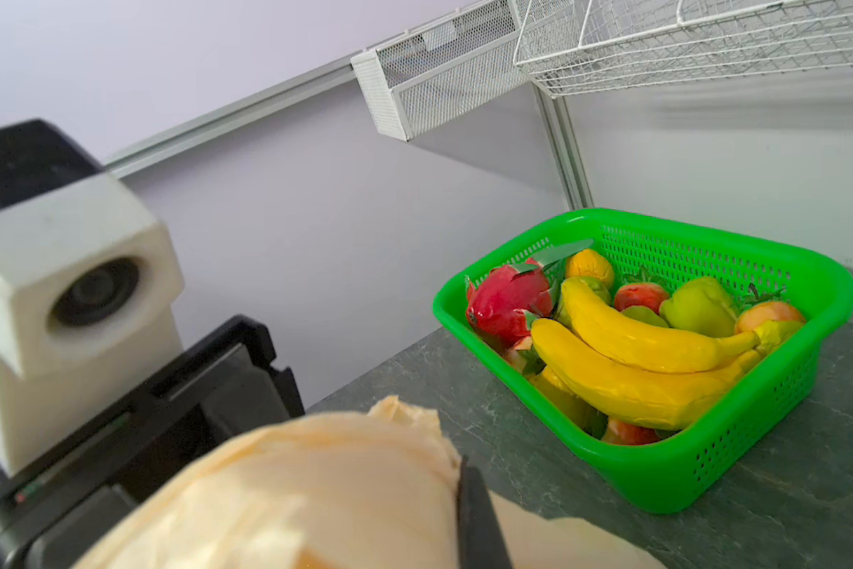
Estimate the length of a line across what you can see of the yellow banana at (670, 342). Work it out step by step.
Physical size ≈ 13.3 cm
Edge pixels: (567, 312), (731, 361)
Apparent size = √((731 - 567)² + (361 - 312)²) = 171 px
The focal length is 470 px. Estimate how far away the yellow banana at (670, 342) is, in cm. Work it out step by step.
Depth = focal length × physical size / apparent size = 470 × 13.3 / 171 = 36.6 cm
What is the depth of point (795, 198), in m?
0.48
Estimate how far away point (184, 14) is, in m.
0.57
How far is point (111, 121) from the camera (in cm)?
55.9
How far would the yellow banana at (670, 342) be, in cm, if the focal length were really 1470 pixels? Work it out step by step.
Depth = focal length × physical size / apparent size = 1470 × 13.3 / 171 = 114.3 cm
